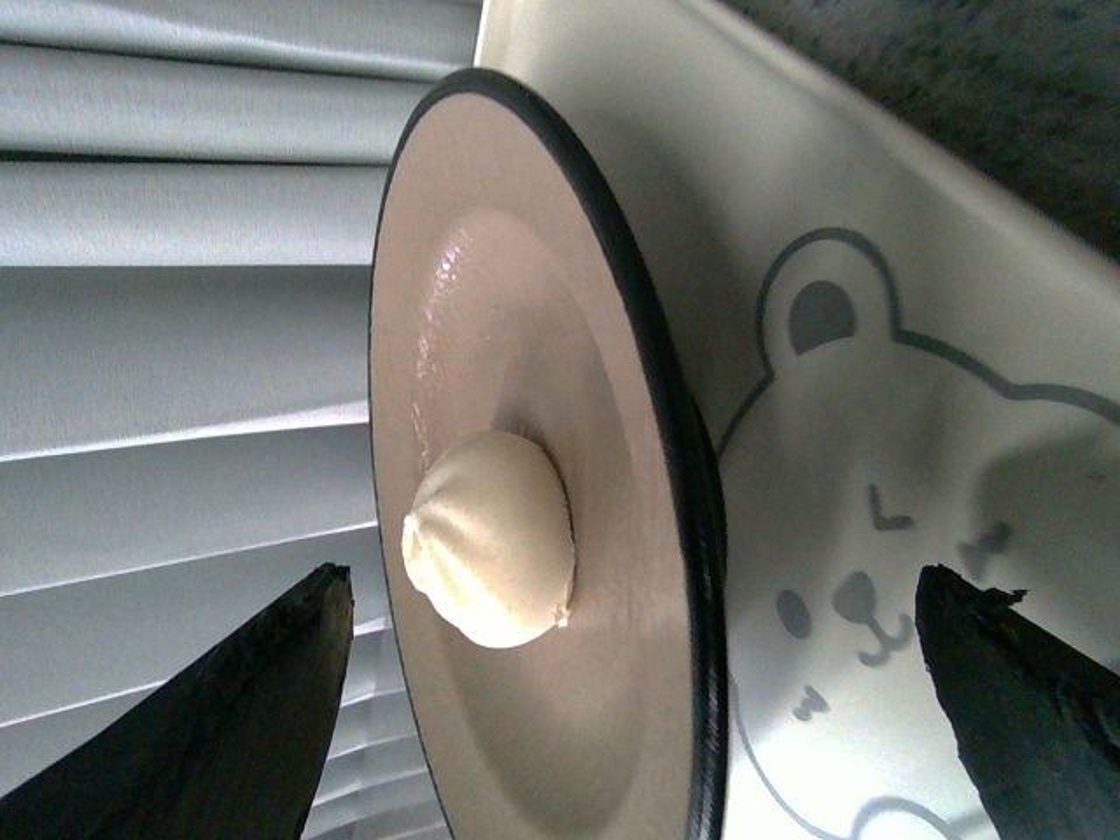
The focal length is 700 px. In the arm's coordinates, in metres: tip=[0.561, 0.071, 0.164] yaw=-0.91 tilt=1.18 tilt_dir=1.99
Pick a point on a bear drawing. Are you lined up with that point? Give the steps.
Bear drawing: pixel (875, 578)
Spot straight below the gripper: (881, 528)
Gap right in the picture ≈ 0.001 m
Gap up in the picture ≈ -0.010 m
Picture right, in the arm's axes = (cos(yaw), sin(yaw)) = (cos(-0.91), sin(-0.91)) = (0.614, -0.790)
Picture up, in the arm's axes = (-sin(yaw), cos(yaw)) = (0.790, 0.614)
Move = gap right * picture right + gap up * picture up = 0.001 * (0.614, -0.790) + (-0.010) * (0.790, 0.614) = (-0.007, -0.007) m
Target = tip + move = (0.561, 0.071) + (-0.007, -0.007) = (0.554, 0.064) m
Distance to move = sqrt((-0.007)^2 + (-0.007)^2) = 0.010 m
Lined up (within 0.02 m)? 0.010 < 0.02, so yes
